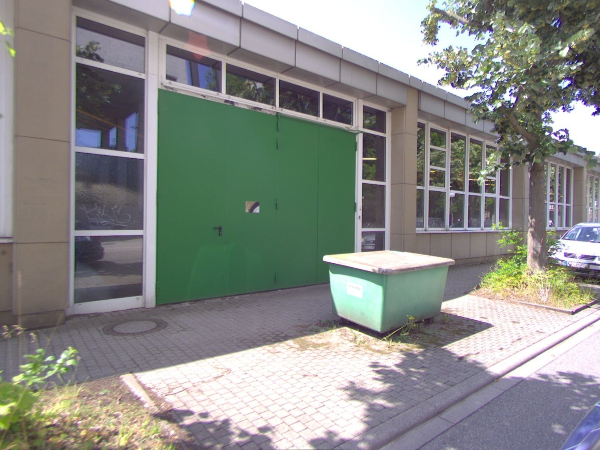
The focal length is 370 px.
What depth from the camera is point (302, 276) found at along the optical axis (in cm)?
789

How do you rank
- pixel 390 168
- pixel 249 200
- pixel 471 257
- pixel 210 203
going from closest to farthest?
1. pixel 210 203
2. pixel 249 200
3. pixel 390 168
4. pixel 471 257

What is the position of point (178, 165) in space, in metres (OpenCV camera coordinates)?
(-2.02, -0.96, 6.22)

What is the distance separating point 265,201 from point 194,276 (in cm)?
190

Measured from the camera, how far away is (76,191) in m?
5.30

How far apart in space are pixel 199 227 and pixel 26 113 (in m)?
2.80

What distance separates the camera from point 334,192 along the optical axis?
27.7 feet

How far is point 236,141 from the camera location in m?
6.87

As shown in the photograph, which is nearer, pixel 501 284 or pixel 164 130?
pixel 164 130

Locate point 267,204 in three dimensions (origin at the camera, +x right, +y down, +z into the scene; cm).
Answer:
(-64, -39, 730)

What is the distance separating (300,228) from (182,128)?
9.98ft

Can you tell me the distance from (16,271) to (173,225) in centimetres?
217

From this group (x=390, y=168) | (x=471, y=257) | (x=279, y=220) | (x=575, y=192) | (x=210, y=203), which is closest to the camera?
(x=210, y=203)

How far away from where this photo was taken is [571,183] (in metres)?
19.3

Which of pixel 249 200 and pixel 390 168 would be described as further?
pixel 390 168

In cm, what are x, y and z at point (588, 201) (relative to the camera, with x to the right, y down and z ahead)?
(1492, -116, 1891)

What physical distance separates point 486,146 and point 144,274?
11.8 m

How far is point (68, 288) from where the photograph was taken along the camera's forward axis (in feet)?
16.7

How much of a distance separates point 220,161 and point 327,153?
266 cm

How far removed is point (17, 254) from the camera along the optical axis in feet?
14.9

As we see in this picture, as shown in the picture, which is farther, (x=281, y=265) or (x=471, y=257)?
(x=471, y=257)

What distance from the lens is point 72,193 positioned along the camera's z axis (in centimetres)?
528

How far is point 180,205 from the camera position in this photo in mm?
6255
